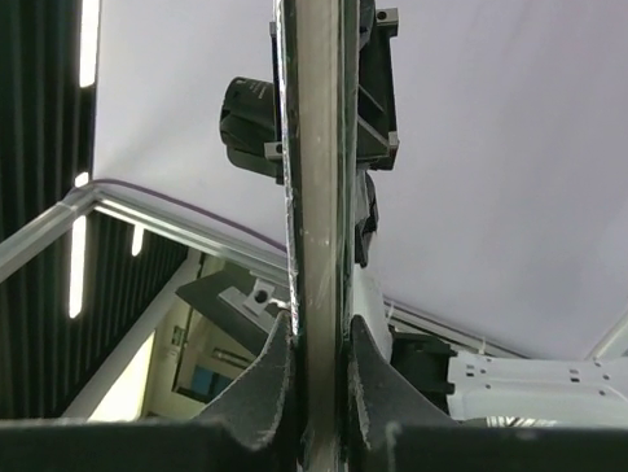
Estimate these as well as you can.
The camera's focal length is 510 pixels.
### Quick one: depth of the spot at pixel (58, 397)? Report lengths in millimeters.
3540 millimeters.

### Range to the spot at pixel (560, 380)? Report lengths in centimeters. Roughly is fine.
50 centimeters.

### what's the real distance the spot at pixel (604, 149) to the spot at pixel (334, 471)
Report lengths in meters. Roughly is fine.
0.71 meters.

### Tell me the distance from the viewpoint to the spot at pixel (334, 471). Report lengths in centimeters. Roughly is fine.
12 centimeters.

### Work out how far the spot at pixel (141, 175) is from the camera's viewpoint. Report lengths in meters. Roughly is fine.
0.86 meters.

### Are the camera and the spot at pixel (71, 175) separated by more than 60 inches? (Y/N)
Y.

